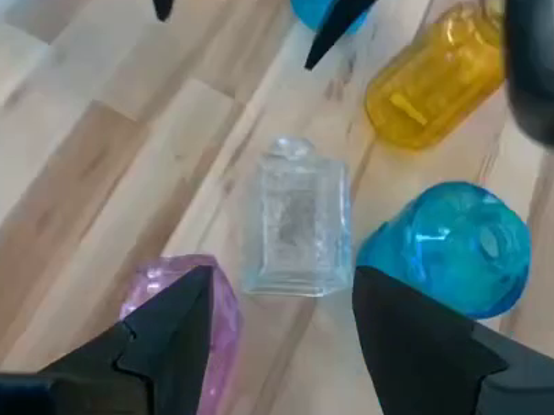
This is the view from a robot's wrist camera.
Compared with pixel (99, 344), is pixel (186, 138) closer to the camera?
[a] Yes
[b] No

b

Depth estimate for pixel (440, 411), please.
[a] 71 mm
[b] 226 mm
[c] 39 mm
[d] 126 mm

a

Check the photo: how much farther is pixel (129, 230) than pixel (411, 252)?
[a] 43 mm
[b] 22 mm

a

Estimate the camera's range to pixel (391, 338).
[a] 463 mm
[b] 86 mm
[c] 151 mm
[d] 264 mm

b

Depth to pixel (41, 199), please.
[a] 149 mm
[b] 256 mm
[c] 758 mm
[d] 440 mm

b

